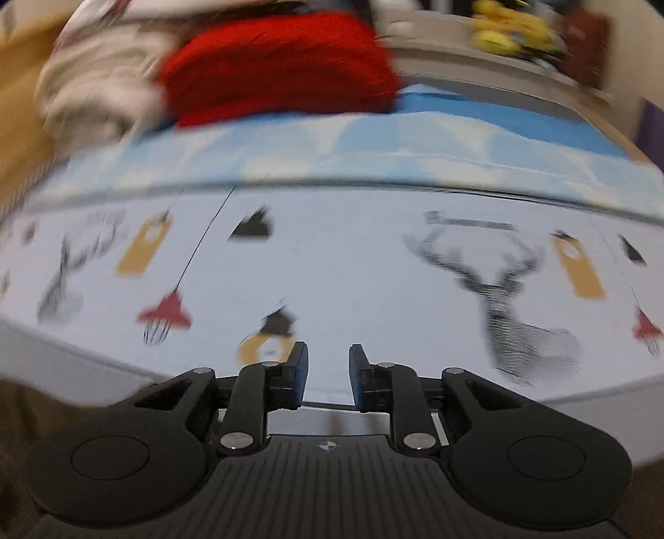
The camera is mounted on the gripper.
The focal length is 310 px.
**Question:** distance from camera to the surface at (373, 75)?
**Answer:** about 55.9 cm

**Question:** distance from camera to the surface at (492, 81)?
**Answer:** about 86.8 cm

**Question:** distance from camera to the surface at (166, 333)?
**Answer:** about 29.7 cm

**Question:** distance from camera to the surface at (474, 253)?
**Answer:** about 35.0 cm

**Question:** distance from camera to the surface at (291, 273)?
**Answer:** about 34.6 cm

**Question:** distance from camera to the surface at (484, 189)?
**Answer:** about 44.0 cm

